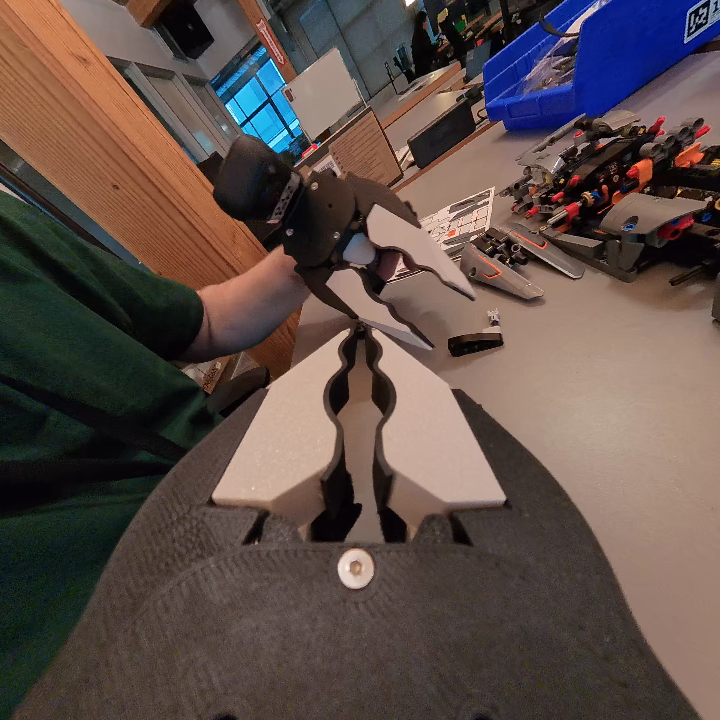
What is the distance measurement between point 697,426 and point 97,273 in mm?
478

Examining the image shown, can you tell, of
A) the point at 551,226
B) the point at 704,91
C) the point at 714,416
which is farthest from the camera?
the point at 704,91

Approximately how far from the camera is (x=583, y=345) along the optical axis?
19.4 centimetres

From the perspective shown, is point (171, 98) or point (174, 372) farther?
point (171, 98)

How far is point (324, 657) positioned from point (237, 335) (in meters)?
0.425

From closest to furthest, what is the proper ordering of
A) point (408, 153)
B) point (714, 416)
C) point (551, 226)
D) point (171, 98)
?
point (714, 416) < point (551, 226) < point (408, 153) < point (171, 98)

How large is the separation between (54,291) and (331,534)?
30.5 centimetres

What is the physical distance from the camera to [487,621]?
0.144 feet

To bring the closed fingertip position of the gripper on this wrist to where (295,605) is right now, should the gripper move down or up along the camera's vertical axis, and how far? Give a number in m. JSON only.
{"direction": "down", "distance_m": 0.052}

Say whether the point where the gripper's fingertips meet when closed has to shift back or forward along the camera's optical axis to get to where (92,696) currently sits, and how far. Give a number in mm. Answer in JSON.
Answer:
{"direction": "back", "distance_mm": 115}

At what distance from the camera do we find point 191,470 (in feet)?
0.227

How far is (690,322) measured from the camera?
6.65 inches

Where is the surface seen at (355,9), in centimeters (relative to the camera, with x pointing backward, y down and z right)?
(-480.3, -557.8, -7.5)

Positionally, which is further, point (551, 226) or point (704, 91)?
point (704, 91)

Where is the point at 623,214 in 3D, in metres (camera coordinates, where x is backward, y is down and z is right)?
(-0.189, -0.091, 0.165)

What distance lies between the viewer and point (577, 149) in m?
0.278

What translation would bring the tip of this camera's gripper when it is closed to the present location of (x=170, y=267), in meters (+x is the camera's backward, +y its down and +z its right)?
(-0.497, -0.184, -0.408)

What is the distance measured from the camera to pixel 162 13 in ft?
13.081

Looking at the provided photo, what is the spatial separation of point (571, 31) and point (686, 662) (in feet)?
2.250

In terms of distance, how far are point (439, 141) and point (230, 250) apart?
487 millimetres

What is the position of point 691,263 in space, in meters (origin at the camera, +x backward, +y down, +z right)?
(-0.184, -0.059, 0.202)

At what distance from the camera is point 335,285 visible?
251mm

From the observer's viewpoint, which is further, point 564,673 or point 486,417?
point 486,417

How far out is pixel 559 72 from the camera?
0.416 metres

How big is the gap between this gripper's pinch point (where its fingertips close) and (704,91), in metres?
0.442

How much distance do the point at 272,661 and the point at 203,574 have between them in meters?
0.017

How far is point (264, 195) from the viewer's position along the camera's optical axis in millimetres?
185
